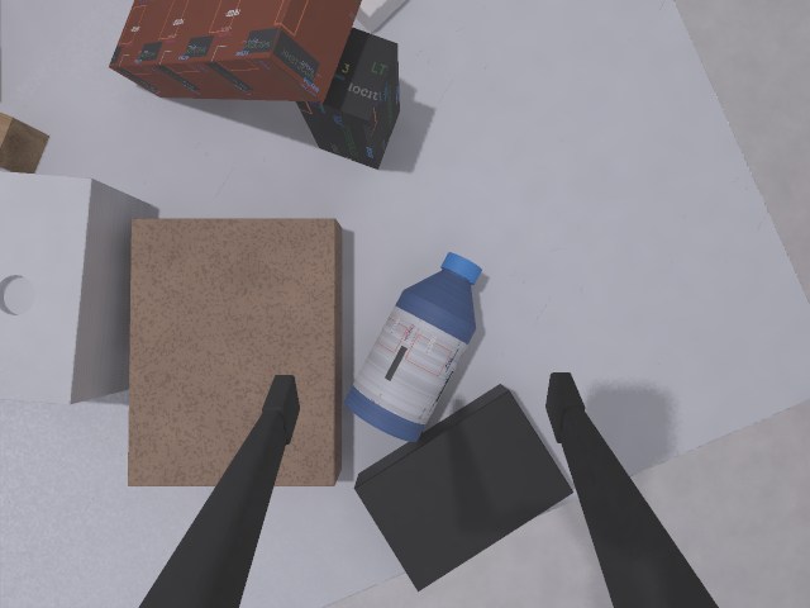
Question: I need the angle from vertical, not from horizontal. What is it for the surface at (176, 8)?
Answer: 54 deg.

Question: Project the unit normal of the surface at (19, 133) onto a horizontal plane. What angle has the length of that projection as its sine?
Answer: 90 deg.

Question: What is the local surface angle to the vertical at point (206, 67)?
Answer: 1 deg.

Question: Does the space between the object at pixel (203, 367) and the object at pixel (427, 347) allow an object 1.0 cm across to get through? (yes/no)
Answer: No.

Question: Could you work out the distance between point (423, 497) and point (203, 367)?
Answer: 19.4 cm.

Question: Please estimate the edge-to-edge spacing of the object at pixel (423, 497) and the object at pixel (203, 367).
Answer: 1.4 cm.

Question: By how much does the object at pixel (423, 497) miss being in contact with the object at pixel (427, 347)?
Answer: 0.4 cm.

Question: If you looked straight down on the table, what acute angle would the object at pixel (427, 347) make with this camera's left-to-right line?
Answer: 62 deg.

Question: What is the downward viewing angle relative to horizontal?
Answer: 88 deg.

